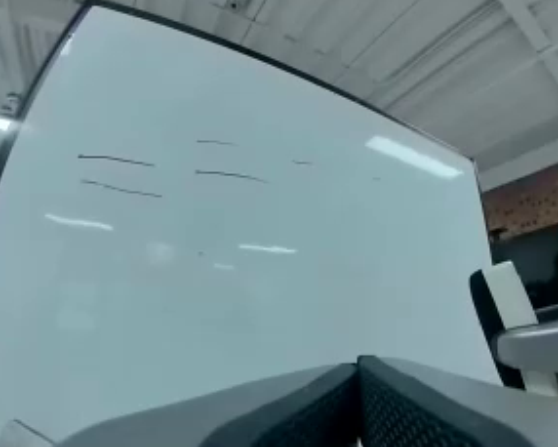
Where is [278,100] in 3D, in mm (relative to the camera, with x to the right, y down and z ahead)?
(-7, -200, 466)

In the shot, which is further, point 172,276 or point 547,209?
point 547,209

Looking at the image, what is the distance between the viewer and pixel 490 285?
159 millimetres

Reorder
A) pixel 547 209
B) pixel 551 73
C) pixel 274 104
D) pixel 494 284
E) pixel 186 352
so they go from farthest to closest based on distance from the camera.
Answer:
pixel 547 209, pixel 551 73, pixel 274 104, pixel 186 352, pixel 494 284

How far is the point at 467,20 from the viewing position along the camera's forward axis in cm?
102.7

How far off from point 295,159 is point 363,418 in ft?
1.32

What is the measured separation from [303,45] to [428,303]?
1.38 m

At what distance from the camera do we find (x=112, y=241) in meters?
0.33

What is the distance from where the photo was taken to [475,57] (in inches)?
45.44

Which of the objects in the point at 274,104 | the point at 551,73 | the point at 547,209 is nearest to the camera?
the point at 274,104

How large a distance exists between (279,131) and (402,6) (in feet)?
3.90

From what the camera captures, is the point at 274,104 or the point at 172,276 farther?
the point at 274,104

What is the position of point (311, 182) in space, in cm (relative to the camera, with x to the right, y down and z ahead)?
(4.9, -6.4, 45.8)

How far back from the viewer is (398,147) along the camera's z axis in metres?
0.57

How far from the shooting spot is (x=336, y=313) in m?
0.42

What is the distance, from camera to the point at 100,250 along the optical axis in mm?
324

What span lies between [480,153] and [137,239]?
212.6 cm

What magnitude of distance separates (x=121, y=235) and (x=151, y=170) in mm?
86

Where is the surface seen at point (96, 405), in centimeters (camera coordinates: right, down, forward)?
(-20.4, 18.8, 27.5)

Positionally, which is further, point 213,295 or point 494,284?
point 213,295

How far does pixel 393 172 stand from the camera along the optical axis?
21.36 inches

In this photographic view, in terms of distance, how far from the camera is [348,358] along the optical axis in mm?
405

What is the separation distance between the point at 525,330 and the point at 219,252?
0.33 m
